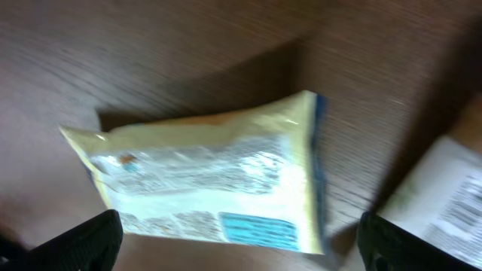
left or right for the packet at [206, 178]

Left

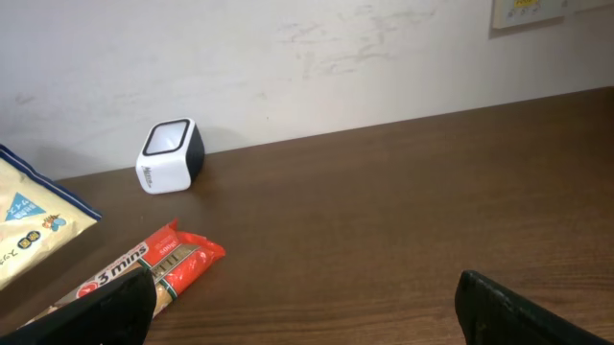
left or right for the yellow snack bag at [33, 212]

Left

